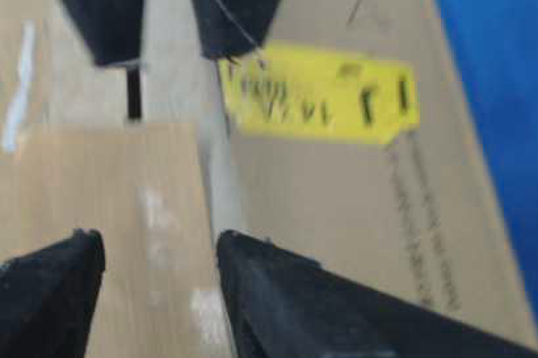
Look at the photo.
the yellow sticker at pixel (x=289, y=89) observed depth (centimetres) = 25.6
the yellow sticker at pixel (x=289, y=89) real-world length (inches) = 2.4
